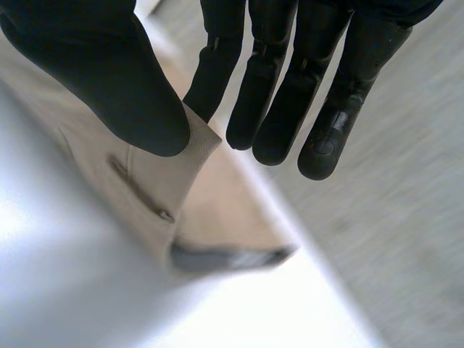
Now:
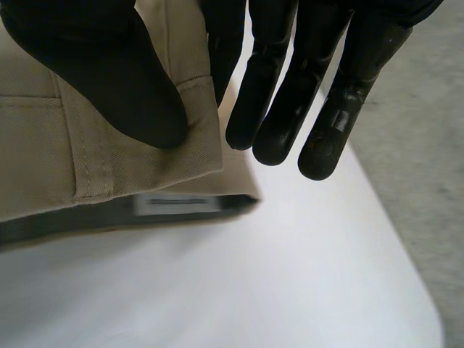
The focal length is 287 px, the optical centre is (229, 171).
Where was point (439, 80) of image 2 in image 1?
[403, 199]
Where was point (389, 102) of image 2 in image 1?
[360, 221]
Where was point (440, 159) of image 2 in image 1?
[426, 280]
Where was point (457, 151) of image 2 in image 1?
[441, 270]
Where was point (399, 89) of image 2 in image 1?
[367, 208]
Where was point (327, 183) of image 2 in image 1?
[314, 327]
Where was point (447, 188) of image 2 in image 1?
[443, 313]
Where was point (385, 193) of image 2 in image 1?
[378, 321]
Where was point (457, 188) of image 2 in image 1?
[453, 313]
